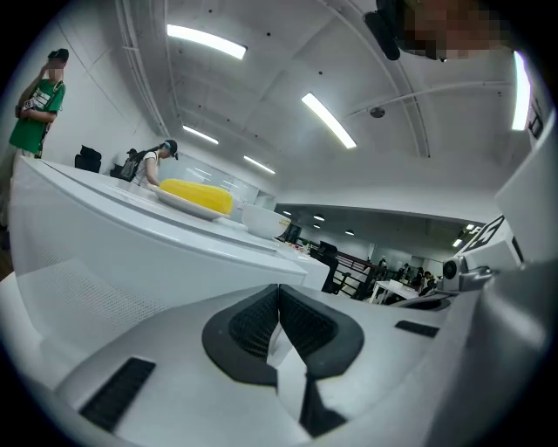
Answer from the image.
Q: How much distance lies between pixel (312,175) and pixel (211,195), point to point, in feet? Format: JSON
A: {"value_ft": 15.5}
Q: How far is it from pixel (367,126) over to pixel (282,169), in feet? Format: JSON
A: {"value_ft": 12.5}
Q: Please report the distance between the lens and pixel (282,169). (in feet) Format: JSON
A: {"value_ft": 18.1}
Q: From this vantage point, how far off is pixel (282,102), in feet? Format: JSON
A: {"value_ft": 8.0}
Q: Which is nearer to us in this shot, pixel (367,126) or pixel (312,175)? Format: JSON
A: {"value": "pixel (367,126)"}
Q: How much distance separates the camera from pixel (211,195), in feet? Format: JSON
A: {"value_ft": 0.6}
